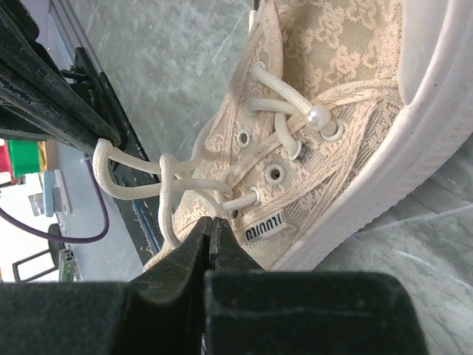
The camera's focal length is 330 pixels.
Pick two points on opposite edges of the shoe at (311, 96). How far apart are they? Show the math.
Real size ≈ 10.0 cm
Opposite edges: (252, 26), (399, 200)
Size in pixels = √((399 - 252)² + (200 - 26)²) = 228 px
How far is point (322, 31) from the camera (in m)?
0.14
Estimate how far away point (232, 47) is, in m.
0.23
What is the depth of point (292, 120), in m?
0.14
